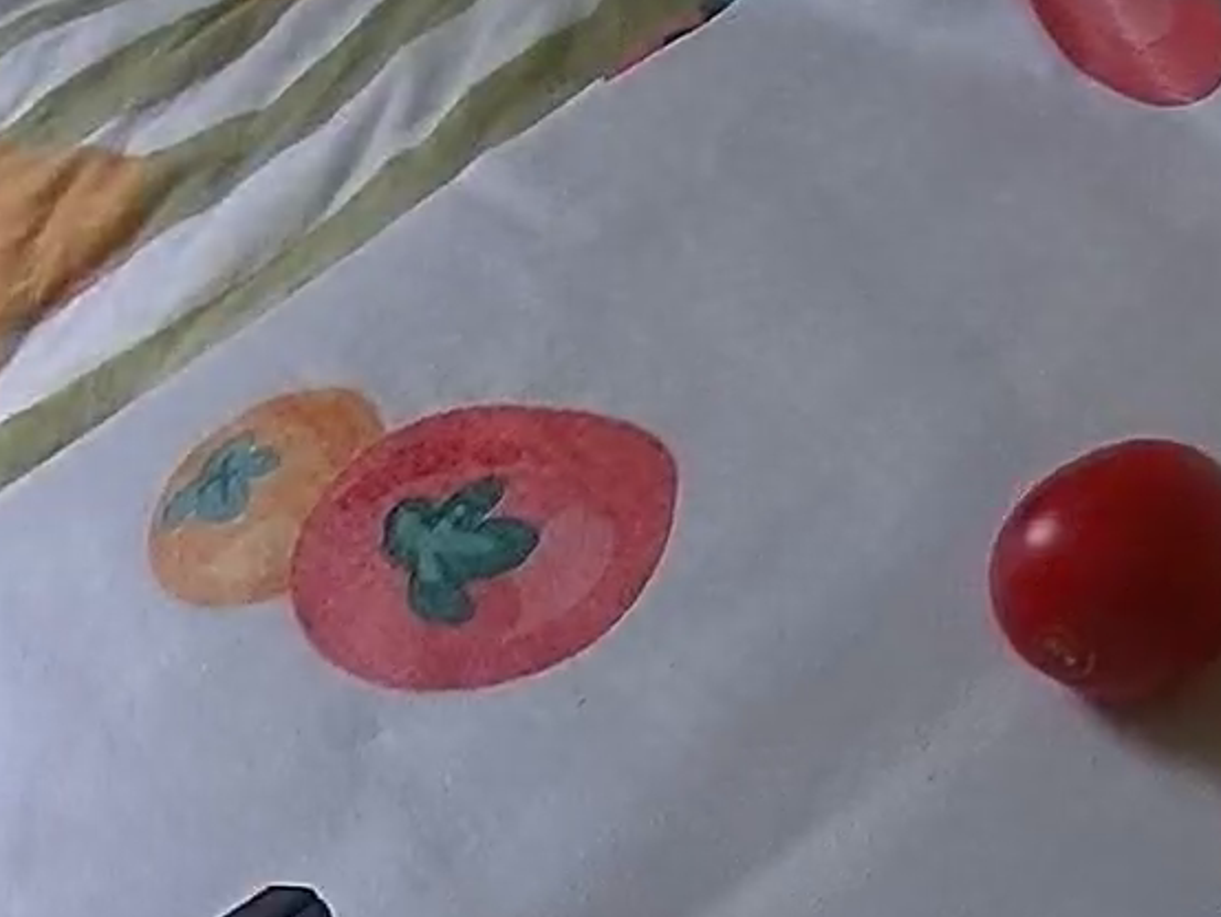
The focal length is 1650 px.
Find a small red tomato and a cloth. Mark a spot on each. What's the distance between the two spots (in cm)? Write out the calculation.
Small red tomato: at (1122, 569), depth ≈ 18.4 cm
Cloth: at (812, 245), depth ≈ 27.3 cm
Offset across the image ≈ 6.2 cm
Depth offset = 27.3 - 18.4 = 8.9 cm
Straight-line distance = sqrt(offset across the image^2 + depth offset^2) = sqrt(6.2^2 + 8.9^2) = 10.8 cm
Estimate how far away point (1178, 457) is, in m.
0.191
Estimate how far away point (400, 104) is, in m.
0.706
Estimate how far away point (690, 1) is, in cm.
68.8
